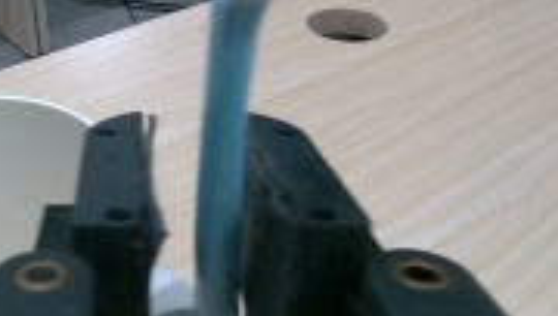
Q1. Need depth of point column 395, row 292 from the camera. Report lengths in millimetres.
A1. ~70 mm

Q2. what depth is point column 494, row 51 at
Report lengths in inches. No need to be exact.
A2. ~16 in

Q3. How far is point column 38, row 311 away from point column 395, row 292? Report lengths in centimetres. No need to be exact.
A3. ~3 cm

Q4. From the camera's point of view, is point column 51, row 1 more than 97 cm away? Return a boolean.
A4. True

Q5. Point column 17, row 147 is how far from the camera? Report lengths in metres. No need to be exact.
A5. ~0.17 m

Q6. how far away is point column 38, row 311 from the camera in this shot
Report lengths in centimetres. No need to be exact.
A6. ~6 cm

